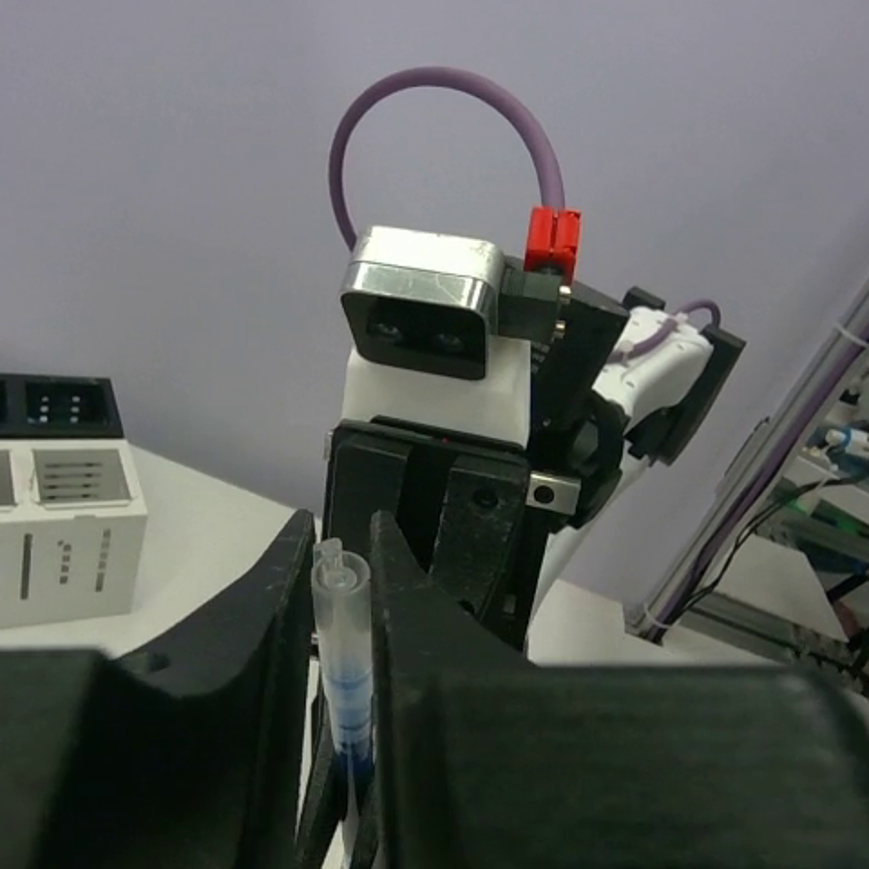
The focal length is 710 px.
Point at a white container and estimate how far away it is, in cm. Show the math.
Location: (47, 553)
Opposite edges: (16, 441), (20, 626)
Span in pixels = sqrt((20 - 16)^2 + (626 - 441)^2) = 185 px
Actual span: about 16.3 cm
Distance from the camera = focal length * actual span / span in pixels = 710 * 16.3 / 185 = 62.6 cm
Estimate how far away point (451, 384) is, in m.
0.214
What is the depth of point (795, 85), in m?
0.609
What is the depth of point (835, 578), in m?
1.255
